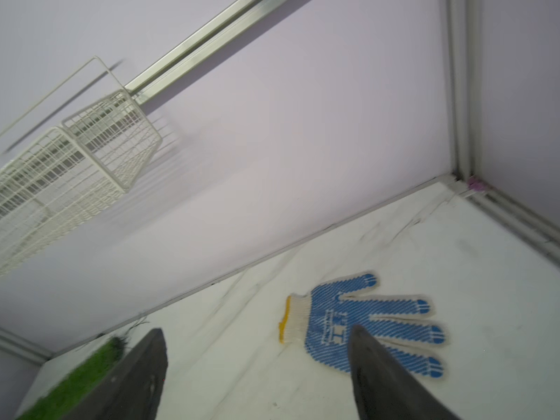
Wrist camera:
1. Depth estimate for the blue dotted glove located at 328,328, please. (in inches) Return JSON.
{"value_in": 14.8}
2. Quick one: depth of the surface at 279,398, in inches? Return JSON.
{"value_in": 13.4}
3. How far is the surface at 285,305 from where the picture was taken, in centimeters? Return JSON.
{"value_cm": 42.4}
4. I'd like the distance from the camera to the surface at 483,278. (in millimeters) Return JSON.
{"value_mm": 347}
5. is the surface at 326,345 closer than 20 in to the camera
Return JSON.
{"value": true}
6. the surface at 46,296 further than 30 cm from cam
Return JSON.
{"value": true}
